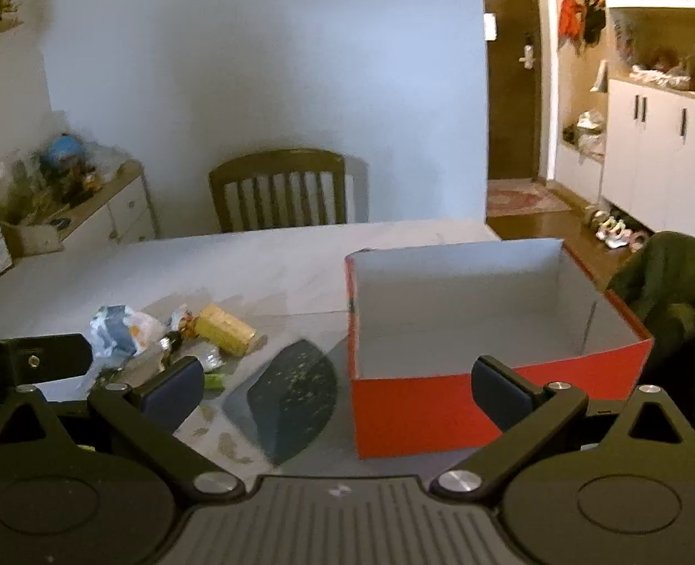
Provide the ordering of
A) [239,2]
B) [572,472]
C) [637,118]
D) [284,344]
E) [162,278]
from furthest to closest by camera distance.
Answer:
1. [637,118]
2. [239,2]
3. [162,278]
4. [284,344]
5. [572,472]

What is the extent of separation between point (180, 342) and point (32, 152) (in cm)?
120.2

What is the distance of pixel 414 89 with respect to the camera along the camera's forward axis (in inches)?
52.37

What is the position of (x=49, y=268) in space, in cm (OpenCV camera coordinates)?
(-69.3, -2.4, 79.0)

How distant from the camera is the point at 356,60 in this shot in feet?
4.168

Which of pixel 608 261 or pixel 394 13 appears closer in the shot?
pixel 394 13

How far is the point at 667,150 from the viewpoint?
1.641 meters

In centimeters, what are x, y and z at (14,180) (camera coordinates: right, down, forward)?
(-103.1, -30.1, 95.8)

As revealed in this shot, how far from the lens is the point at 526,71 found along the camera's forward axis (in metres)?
2.690

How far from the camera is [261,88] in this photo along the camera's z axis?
129.5 cm

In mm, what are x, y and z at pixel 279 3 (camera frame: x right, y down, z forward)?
(-222, -923, 1145)

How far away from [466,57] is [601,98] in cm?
176.0

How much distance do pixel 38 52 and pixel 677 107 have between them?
289.8 centimetres

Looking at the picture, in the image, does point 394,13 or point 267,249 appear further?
point 394,13

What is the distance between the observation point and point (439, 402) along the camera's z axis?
33.4cm

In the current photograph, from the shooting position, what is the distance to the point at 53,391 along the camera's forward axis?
0.453 meters

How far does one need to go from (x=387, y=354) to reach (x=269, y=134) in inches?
44.08

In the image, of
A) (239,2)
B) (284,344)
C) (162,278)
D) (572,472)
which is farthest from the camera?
(239,2)

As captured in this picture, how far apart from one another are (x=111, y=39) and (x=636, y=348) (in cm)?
166.6

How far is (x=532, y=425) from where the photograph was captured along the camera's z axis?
7.4 cm

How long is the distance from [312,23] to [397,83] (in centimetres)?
35.9

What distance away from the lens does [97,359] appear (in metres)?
0.516

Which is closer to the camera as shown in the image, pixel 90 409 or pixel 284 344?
pixel 90 409
